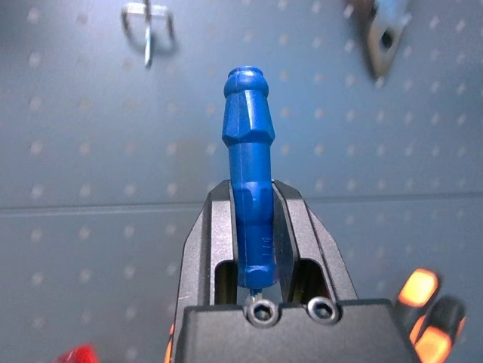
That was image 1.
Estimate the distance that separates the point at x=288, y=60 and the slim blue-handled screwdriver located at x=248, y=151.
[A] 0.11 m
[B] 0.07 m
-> A
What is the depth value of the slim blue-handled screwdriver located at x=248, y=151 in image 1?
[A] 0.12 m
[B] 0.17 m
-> A
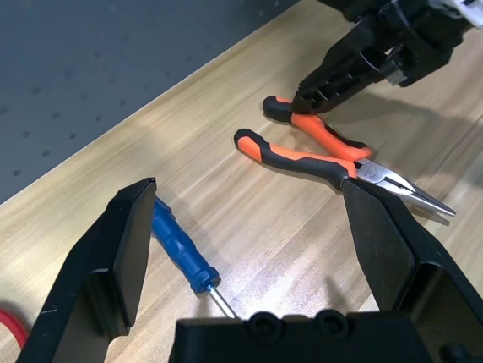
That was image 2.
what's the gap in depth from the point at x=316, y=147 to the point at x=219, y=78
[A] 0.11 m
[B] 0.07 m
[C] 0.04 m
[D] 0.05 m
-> D
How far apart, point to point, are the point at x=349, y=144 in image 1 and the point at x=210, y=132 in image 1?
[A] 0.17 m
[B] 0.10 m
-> B
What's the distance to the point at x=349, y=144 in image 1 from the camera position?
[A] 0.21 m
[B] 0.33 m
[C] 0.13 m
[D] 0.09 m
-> A
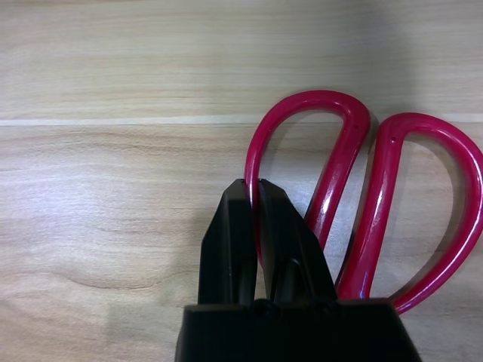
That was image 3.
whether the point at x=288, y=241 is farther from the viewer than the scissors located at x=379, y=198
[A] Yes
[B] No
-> B
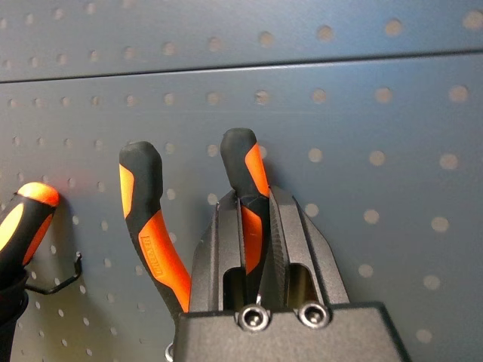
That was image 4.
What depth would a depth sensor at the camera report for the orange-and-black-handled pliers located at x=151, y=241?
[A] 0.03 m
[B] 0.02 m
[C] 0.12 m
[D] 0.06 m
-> C
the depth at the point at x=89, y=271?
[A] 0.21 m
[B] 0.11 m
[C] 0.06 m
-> A
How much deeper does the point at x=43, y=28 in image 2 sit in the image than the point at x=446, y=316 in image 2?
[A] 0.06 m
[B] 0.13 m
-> B
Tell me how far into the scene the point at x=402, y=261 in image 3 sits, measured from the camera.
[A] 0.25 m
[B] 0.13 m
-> B
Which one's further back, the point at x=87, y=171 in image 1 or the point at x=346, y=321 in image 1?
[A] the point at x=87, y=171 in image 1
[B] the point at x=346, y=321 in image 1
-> A
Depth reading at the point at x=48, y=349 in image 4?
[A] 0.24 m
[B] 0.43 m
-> A
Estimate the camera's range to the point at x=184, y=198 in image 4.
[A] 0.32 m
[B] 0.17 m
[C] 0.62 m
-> B
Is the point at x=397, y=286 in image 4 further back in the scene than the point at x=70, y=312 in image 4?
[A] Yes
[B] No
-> B
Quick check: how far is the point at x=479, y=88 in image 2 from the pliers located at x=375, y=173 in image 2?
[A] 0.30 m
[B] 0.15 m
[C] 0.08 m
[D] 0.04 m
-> B
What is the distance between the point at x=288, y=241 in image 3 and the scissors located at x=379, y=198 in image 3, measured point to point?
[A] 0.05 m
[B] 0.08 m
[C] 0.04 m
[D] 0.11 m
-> A
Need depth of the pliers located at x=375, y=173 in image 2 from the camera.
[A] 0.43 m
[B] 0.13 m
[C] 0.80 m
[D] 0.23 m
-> D
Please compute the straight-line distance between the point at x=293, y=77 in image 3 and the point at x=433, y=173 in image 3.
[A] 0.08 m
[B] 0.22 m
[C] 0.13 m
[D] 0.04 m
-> A
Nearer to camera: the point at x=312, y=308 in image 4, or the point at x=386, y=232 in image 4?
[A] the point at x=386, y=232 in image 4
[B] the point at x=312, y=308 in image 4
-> B
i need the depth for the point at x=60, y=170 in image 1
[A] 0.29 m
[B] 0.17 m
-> B
